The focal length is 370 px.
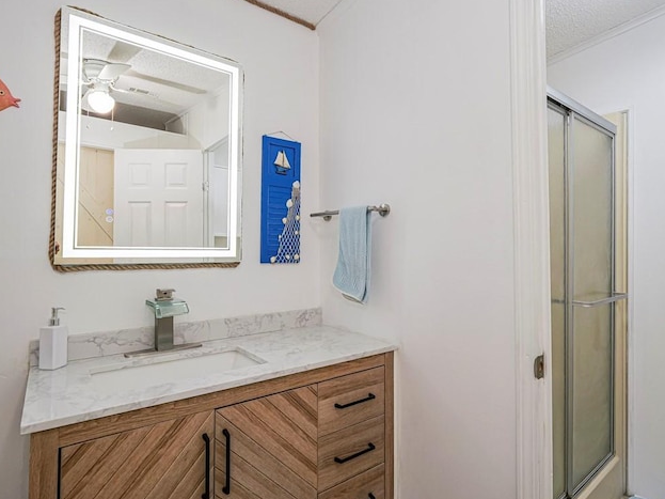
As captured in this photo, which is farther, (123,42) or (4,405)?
(123,42)

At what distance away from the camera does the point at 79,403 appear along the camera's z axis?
888 mm

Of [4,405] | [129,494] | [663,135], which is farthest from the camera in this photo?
[663,135]

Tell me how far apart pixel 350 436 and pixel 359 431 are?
0.04 metres

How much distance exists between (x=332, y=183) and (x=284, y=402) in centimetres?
104

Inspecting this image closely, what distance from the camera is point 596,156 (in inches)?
69.7

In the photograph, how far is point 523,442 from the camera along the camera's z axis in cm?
107

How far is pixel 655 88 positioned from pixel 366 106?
144 cm

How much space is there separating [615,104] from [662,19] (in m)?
0.39

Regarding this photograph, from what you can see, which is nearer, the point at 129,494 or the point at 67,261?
the point at 129,494

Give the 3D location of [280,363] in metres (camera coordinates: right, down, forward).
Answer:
(-0.17, 0.36, 1.18)

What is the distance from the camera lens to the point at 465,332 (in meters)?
1.23

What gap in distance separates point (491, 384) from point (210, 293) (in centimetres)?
110

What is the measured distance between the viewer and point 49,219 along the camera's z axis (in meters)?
1.24

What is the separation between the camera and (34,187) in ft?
3.98

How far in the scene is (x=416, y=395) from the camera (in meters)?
1.38

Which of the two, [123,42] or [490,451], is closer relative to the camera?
[490,451]

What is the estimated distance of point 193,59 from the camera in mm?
1534

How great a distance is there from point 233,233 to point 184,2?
0.94 meters

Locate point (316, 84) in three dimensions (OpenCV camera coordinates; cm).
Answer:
(-8, -84, 191)

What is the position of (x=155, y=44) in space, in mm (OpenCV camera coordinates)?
(-687, -795, 1450)

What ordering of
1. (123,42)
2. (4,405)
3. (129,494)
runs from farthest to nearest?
(123,42) → (4,405) → (129,494)

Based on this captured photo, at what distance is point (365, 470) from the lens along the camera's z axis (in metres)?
1.33
